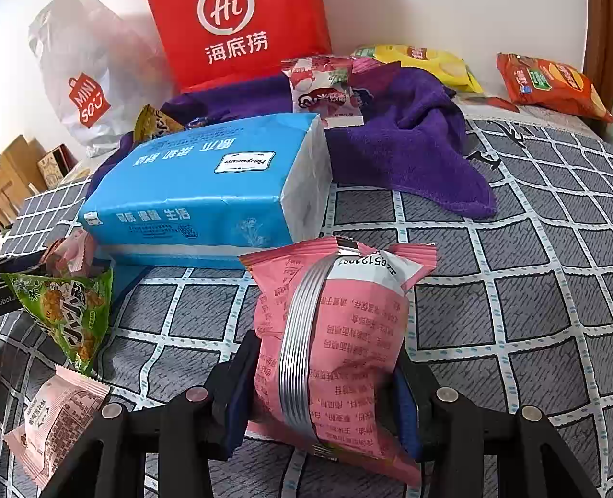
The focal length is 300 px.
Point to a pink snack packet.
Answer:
(335, 344)

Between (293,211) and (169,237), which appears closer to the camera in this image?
(293,211)

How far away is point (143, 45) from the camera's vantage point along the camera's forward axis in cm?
34.7

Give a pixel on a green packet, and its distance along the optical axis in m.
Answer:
[69,311], 0.129 m

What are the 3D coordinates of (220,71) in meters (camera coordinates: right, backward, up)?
(-0.125, -0.356, 0.254)

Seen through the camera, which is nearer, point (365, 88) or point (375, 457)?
point (375, 457)

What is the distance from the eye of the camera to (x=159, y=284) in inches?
6.71

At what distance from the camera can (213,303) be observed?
0.153m

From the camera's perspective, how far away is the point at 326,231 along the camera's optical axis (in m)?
0.173

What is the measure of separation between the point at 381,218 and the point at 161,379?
0.495 ft

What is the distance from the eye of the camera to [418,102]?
20.9 cm

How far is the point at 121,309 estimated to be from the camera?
162 mm

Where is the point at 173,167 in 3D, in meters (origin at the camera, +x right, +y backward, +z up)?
(-0.073, -0.147, 0.045)

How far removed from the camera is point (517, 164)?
7.19 inches

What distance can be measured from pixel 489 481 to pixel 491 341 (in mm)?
62

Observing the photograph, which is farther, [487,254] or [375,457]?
[487,254]

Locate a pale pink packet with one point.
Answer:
(57, 416)

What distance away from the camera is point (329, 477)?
0.082m

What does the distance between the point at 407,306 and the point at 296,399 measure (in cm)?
4.6

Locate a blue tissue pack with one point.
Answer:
(211, 191)

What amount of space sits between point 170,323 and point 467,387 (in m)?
0.151
